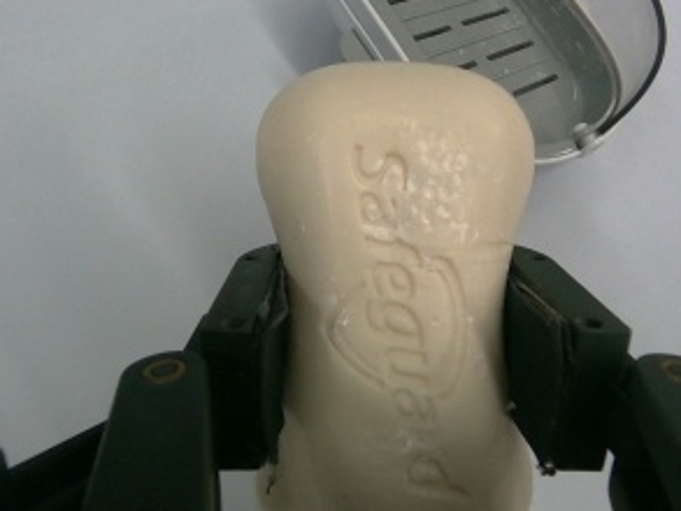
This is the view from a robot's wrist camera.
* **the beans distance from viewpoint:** Not in this picture.
